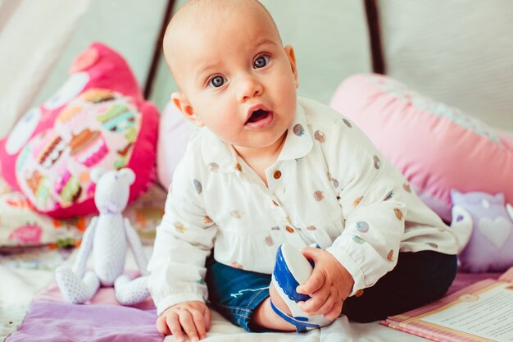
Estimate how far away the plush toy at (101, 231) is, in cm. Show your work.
Edge pixels: (126, 167), (126, 305)
Real span ≈ 25.7 cm
Span in the image = 305 − 167 = 138 px
Focal length ≈ 610 px
Depth = focal length × real span / span in the image = 610 × 25.7 / 138 = 113.6 cm
